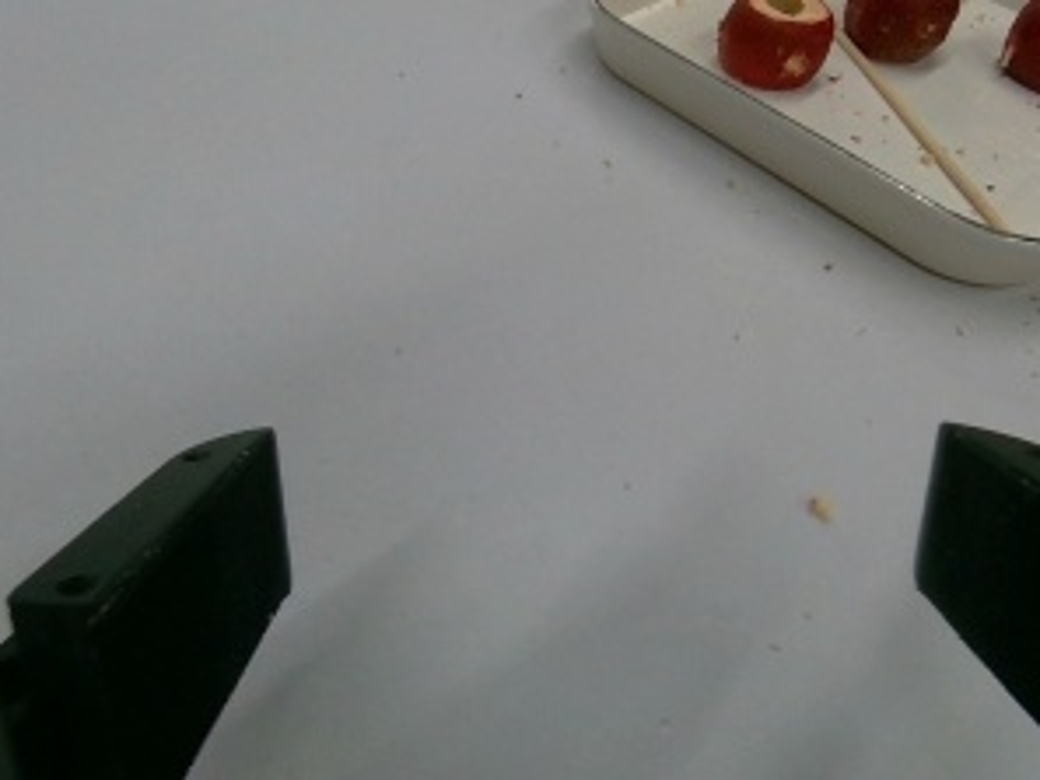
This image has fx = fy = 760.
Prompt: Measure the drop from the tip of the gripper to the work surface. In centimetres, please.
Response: roughly 2.0 centimeters

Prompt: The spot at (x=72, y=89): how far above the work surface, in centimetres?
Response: roughly 0.0 centimeters

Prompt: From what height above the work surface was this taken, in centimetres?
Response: roughly 11.6 centimeters

